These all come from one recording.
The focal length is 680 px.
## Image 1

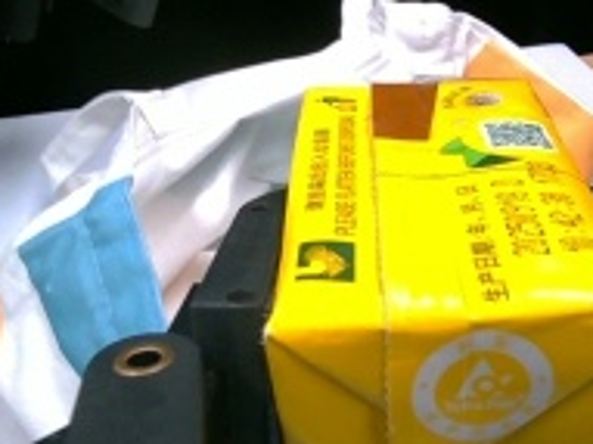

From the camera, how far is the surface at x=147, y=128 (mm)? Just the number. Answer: 394
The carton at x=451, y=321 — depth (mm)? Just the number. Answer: 68
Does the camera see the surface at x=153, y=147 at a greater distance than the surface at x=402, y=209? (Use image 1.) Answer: Yes
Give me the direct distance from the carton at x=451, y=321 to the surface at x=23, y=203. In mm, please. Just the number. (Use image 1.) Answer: 462
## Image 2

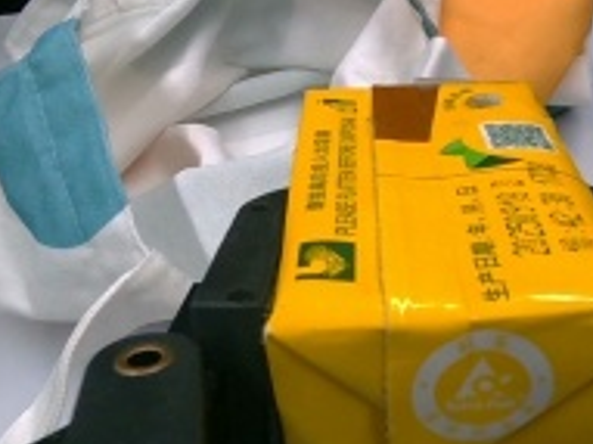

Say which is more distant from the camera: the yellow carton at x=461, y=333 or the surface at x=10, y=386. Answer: surface at x=10, y=386
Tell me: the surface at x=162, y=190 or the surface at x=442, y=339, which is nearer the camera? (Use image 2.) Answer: surface at x=442, y=339
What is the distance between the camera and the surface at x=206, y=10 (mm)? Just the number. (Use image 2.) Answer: 375
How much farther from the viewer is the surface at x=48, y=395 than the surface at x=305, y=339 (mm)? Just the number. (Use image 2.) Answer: 148
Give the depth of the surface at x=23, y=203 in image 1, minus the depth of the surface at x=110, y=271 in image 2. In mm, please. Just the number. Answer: 245
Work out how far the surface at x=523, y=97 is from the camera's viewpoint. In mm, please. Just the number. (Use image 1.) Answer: 111
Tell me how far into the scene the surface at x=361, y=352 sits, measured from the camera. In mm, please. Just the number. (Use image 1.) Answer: 70
